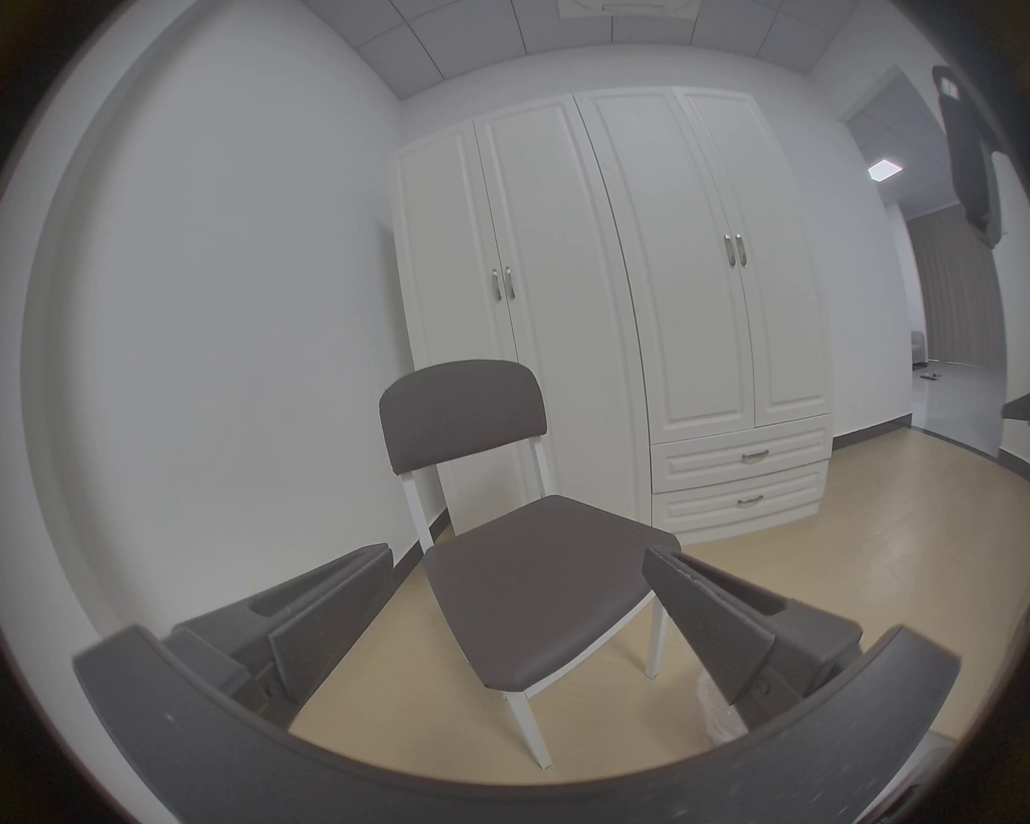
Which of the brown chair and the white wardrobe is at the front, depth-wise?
the brown chair
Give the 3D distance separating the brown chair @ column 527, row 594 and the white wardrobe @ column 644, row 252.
96.1 centimeters
